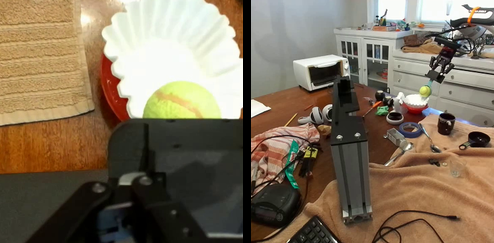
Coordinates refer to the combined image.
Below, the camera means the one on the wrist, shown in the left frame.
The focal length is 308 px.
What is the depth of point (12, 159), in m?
0.33
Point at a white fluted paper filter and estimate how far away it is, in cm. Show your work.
Position in the image: (172, 32)
Edges: (104, 54), (239, 55)
Apparent size = √((239 - 104)² + (55 - 54)²) = 135 px
True size ≈ 13.1 cm
Distance = focal length × true size / apparent size = 308 × 13.1 / 135 = 29.9 cm
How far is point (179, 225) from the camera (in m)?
0.09
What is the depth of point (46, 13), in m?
0.34
